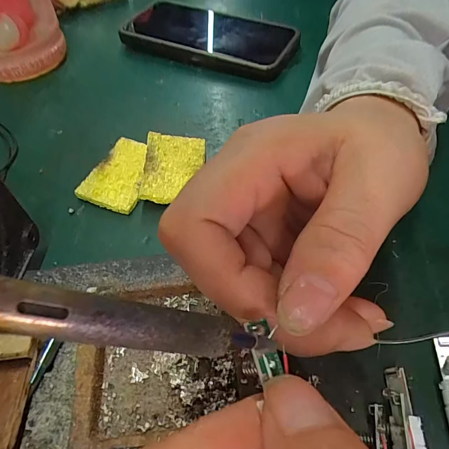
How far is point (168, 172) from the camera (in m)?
0.214
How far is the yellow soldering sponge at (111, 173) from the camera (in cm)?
22.7
